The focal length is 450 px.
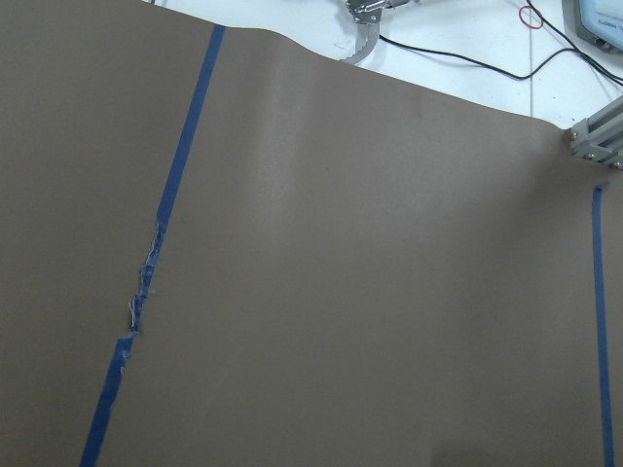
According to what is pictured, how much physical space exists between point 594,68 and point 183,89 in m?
0.621

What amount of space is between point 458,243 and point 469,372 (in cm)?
11.0

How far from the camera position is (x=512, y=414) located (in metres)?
0.365

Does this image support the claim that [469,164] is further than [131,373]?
Yes

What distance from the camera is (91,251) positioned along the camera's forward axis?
1.078ft

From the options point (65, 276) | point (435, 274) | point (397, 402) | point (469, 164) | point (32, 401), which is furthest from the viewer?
point (469, 164)

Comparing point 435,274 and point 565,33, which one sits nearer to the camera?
point 435,274

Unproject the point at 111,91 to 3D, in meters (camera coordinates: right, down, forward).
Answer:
(-0.164, -0.118, 0.370)

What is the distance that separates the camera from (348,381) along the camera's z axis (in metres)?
0.343

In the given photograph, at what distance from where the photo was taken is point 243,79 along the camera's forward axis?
0.403 metres

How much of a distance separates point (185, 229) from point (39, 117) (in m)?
0.143

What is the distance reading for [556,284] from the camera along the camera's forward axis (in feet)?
1.360

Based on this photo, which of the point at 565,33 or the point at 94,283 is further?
the point at 565,33

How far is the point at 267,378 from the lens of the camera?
0.330 m

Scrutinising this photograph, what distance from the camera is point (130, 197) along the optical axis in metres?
0.347

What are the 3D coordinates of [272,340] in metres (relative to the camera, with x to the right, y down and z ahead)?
(-0.030, 0.078, 0.339)

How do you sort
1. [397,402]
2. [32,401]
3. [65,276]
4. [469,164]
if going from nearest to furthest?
[32,401] → [65,276] → [397,402] → [469,164]

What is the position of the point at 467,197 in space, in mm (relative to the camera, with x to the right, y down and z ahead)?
(145, -36, 421)

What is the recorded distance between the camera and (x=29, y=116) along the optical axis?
34.8cm

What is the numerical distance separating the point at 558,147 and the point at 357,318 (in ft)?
0.943

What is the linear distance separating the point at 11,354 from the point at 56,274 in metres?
0.058

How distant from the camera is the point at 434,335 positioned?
0.371 m

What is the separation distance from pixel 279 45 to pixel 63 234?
252 millimetres
